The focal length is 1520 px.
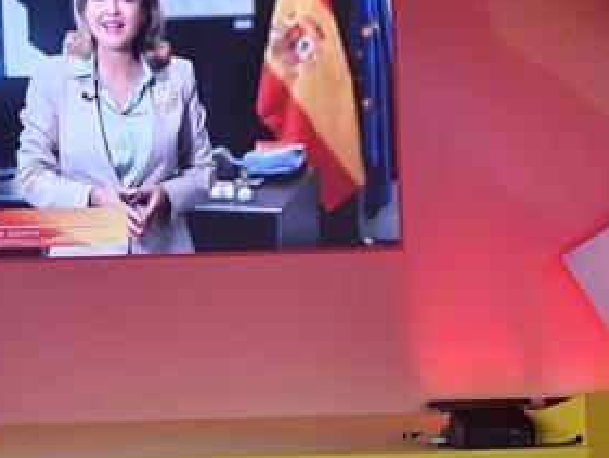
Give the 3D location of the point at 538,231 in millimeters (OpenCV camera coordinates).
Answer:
(1353, 11, 8990)

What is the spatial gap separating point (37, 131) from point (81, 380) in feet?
4.75

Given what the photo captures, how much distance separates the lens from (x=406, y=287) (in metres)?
8.85

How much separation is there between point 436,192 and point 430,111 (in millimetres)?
468

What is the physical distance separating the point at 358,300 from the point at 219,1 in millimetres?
1897

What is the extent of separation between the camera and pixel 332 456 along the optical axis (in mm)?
6574

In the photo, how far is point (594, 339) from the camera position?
8976 mm

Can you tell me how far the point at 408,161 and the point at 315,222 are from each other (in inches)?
26.2

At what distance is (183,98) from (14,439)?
2209 mm

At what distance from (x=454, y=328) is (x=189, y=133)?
6.22 ft

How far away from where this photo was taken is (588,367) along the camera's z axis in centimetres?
895

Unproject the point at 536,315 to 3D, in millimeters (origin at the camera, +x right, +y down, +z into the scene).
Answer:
(1333, 500, 8950)

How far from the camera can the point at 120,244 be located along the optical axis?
859 cm

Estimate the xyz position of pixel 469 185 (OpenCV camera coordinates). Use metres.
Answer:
(0.95, -0.25, 8.95)

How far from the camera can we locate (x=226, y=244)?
867 centimetres

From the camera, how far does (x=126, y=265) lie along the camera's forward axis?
8.67 m

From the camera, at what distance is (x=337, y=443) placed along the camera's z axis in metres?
7.13

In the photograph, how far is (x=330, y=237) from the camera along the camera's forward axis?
8751 millimetres
